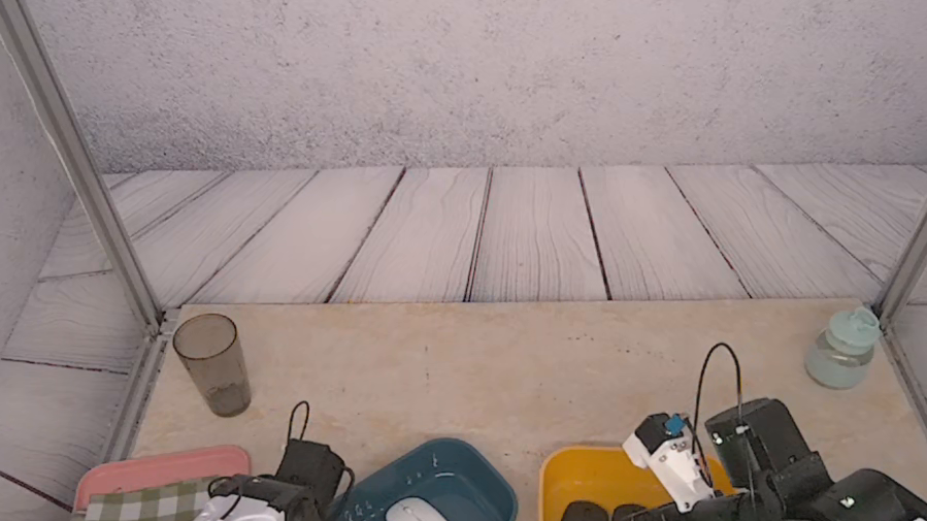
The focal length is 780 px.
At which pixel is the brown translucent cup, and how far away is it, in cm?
(206, 345), 102.5 cm
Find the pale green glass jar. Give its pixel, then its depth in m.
(836, 359), 1.091 m
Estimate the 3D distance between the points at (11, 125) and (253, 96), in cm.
28.4
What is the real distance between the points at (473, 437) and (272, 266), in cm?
43.0
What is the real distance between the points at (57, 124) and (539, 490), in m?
0.768
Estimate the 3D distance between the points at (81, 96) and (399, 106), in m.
0.404
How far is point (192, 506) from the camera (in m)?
0.993
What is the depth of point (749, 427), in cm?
61.1
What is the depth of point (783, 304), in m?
1.258
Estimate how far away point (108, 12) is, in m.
0.921
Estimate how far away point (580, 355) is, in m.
1.192
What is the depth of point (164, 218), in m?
1.147
